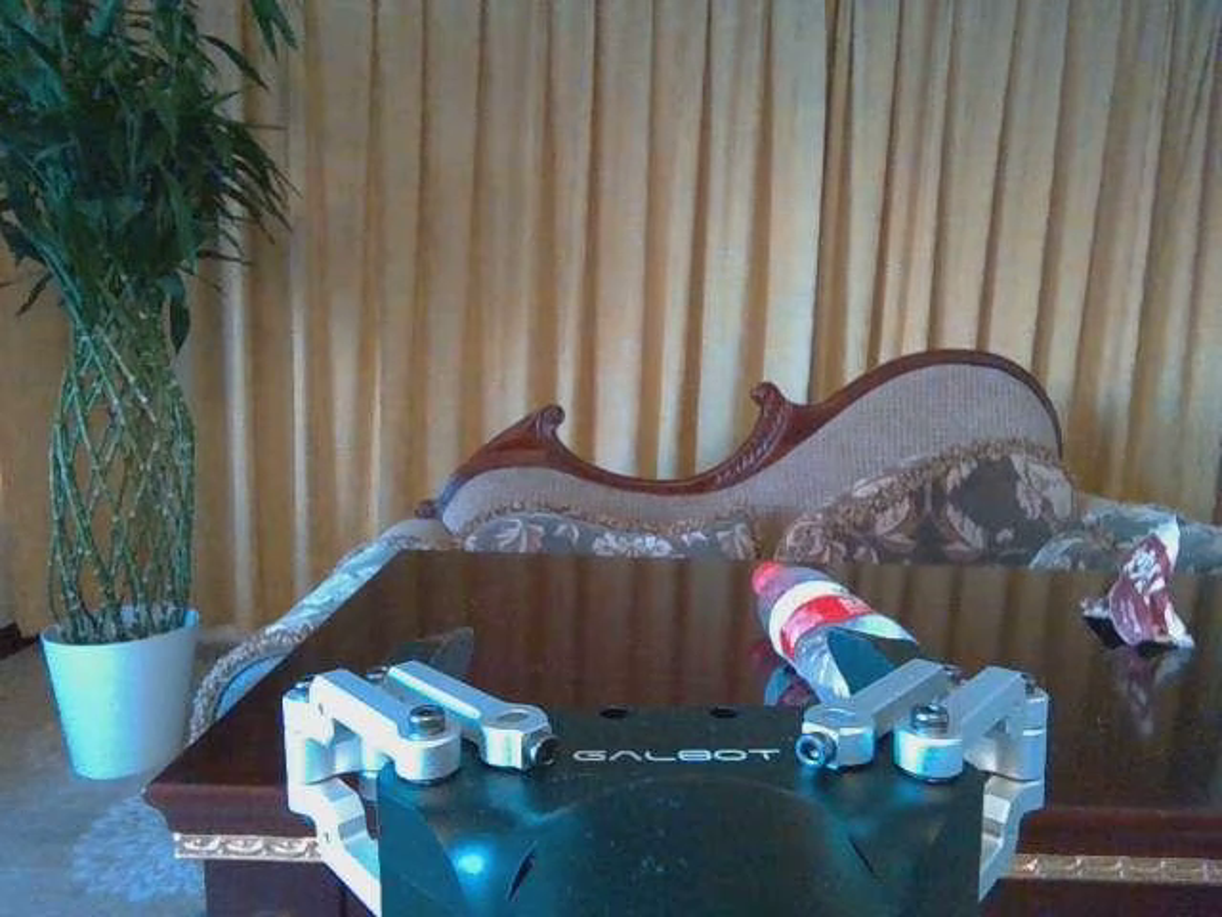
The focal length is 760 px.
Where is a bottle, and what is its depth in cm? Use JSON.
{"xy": [804, 602], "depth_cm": 51.6}
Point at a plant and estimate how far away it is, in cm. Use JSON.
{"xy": [134, 176], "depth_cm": 164.3}
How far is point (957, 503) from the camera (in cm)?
172.6
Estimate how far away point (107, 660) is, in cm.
171.9
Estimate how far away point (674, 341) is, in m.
2.451
